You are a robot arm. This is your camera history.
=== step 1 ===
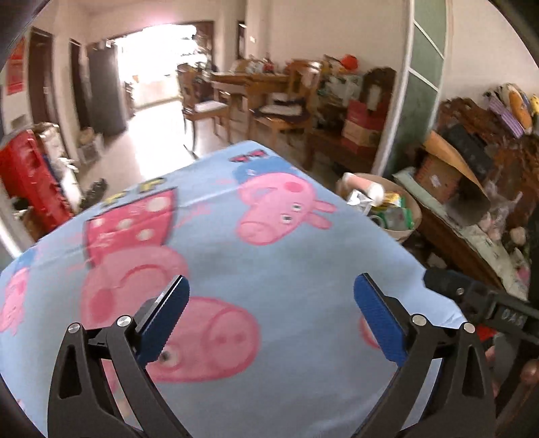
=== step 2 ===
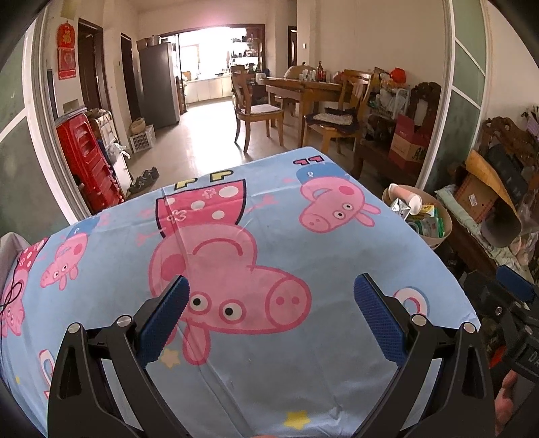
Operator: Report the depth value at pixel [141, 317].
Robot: Approximately 0.069 m
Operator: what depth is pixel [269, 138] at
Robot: Approximately 2.551 m
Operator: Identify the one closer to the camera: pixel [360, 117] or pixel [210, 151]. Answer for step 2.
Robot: Pixel [360, 117]
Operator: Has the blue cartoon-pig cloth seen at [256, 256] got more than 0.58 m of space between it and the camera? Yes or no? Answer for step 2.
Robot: No
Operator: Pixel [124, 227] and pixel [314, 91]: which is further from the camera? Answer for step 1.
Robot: Pixel [314, 91]
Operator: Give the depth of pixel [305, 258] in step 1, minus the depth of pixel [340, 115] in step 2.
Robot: -1.524 m
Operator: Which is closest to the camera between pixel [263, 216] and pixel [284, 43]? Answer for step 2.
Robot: Pixel [263, 216]
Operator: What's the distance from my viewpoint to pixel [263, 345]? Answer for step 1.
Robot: Approximately 0.189 m
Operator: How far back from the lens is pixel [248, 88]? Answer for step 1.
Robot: Approximately 1.742 m
